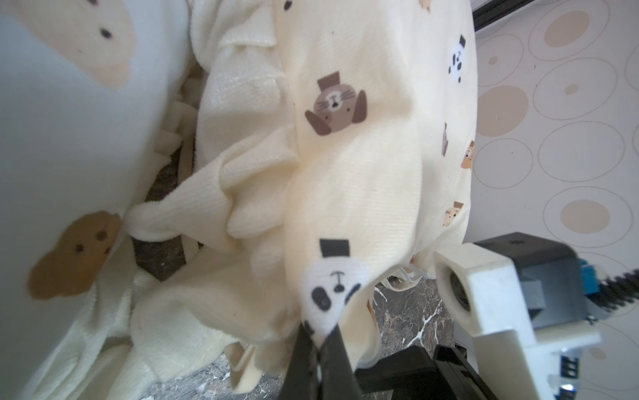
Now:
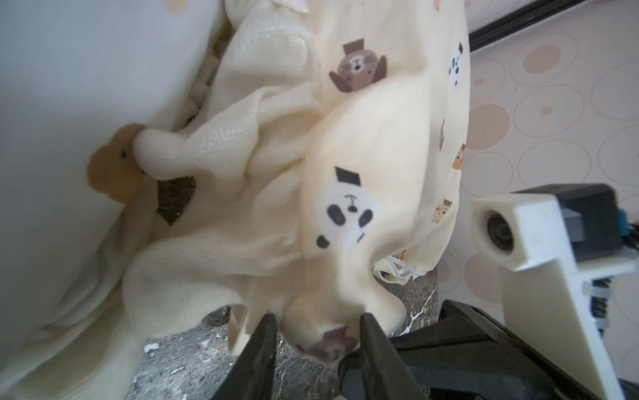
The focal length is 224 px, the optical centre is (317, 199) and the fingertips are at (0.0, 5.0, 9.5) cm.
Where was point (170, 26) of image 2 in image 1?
[108, 105]
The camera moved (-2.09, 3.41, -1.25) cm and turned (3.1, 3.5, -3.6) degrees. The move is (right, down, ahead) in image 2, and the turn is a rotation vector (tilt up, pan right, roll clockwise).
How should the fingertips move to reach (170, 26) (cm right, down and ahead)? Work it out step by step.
In image 1: (108, 105)
Lens distortion: small
With the camera's turn undone = (108, 105) rotated by (-3.1, -3.5, 3.6) degrees = (93, 100)
Shift in x = 93 - 170 = -77 px
Pixels from centre = 93 - 317 = -224 px
Depth = (focal length * move right - pixels from centre * move ahead) / shift = (224 * (-2.09) - (-224) * (-1.25)) / (-77) = (-468.16 - 280) / (-77) = -748.16 / (-77) = 9.7 cm
Right of the camera: about -6.4 cm
Down from the camera: about -7.0 cm
Offset = (right, down, depth) - fingertips = (-6.4, -7.0, 9.7) - (0.0, 5.0, 9.5) = (-6.4, -12.0, 0.2) cm
Between the fingers? no
